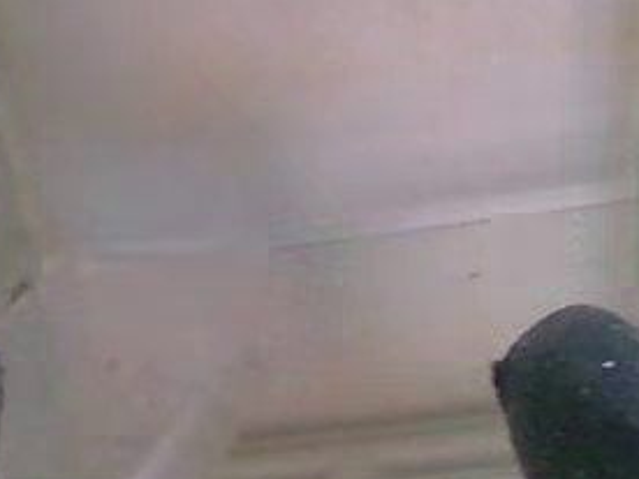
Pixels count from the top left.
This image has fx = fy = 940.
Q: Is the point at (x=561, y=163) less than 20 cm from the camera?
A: no
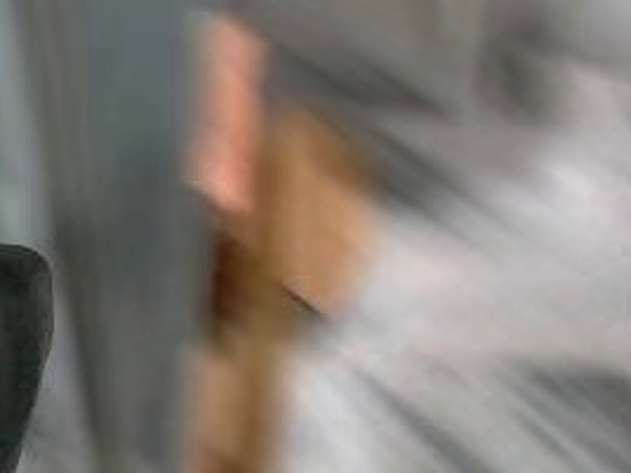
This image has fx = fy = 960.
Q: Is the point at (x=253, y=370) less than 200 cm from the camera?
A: yes
